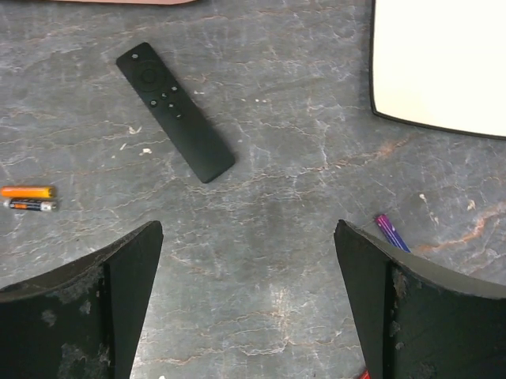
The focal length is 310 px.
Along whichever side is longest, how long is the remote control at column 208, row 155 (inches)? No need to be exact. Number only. 6
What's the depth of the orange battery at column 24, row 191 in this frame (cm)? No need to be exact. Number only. 27
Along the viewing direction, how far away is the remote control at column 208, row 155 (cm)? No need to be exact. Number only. 28
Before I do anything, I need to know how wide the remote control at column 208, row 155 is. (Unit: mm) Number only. 38
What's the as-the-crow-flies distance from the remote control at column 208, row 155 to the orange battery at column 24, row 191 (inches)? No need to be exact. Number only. 7
